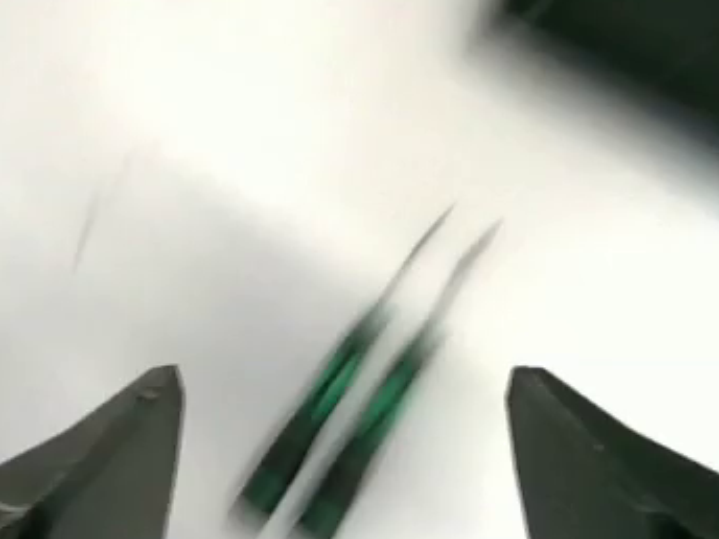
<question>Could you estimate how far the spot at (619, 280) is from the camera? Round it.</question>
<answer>34 cm from the camera.</answer>
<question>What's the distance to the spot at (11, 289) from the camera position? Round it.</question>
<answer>Looks like 37 cm.</answer>
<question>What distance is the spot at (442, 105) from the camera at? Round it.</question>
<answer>Roughly 36 cm.</answer>
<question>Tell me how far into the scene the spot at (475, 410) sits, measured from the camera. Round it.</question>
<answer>I'd say 34 cm.</answer>
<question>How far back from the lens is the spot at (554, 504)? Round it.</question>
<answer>12 cm, roughly.</answer>
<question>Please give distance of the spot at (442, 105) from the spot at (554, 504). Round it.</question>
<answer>Looks like 26 cm.</answer>
